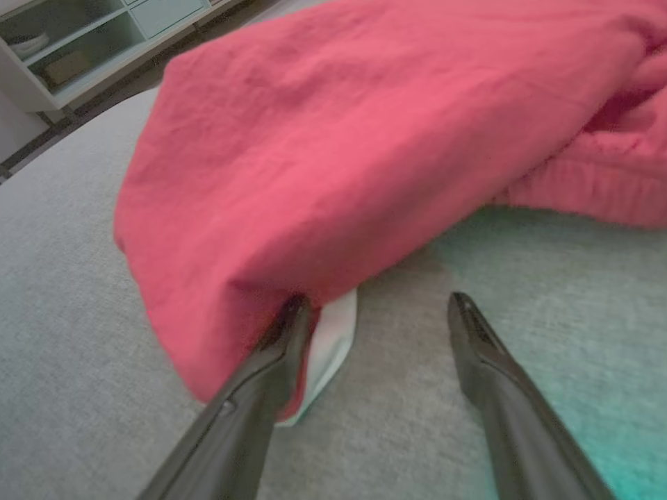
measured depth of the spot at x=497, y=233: 11.0 cm.
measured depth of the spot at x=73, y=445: 12.2 cm.
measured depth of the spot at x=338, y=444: 8.7 cm.
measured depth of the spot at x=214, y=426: 6.8 cm.
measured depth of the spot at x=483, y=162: 8.7 cm.
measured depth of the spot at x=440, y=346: 9.2 cm.
